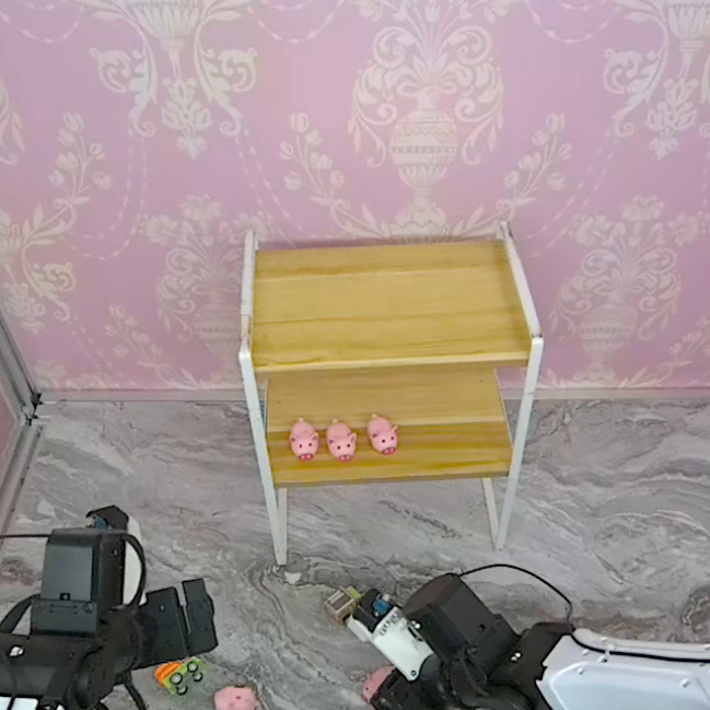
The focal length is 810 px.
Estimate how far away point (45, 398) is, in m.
1.27
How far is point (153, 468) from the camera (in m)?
1.16
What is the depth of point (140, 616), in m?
0.71
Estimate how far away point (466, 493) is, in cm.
112.2
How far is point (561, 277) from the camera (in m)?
1.11
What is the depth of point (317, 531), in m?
1.08
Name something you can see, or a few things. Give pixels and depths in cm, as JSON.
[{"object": "wooden two-tier shelf white frame", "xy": [362, 362], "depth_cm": 80.3}]
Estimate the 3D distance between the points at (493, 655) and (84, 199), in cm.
75.2
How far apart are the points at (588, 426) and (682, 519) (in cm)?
20.0
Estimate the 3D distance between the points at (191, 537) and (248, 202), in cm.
43.7
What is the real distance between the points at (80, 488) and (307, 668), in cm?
43.1
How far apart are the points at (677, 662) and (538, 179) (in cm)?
65.9
